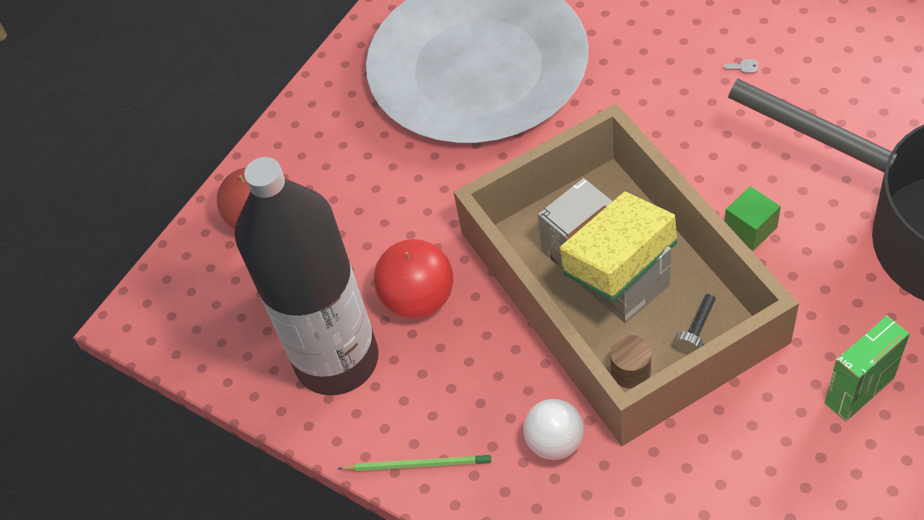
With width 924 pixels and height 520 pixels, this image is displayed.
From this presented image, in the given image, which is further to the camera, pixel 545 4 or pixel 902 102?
pixel 545 4

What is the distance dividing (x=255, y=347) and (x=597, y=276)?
0.366 m

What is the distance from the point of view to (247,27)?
8.685ft

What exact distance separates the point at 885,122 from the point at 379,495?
677mm

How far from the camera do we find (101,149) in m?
2.506

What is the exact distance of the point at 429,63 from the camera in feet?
4.948

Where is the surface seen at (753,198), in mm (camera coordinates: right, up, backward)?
(297, 62, -1308)

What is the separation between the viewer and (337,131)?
1.471 m

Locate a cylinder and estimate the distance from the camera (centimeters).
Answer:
(630, 361), 122.1 centimeters

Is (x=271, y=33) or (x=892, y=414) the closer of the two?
(x=892, y=414)

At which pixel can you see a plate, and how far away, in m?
(476,66), 1.498 m

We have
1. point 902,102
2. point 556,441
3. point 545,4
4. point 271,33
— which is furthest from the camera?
point 271,33

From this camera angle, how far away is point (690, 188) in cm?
128.1

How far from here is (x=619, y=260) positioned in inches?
47.27

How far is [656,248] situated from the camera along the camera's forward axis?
1233mm

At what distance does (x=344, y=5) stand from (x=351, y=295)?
5.173 feet

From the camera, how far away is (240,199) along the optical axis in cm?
135.3

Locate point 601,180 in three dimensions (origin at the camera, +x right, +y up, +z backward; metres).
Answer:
(0.151, 0.085, -1.387)

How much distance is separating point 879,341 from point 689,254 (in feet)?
0.773
